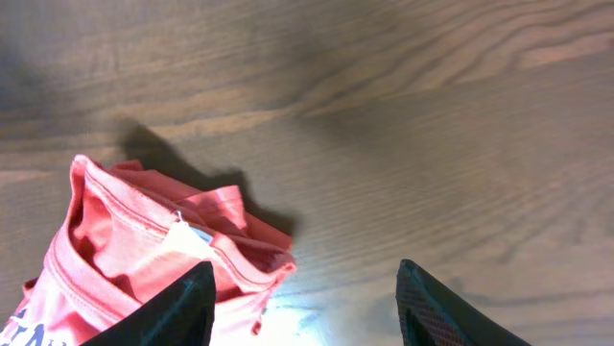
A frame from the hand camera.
how far away is the red cloth at (111, 265) from the camera in this shot
22.6 cm
What left-right shift would put the TCP in line with the red cloth at (111, 265)?
14.1 cm to the left
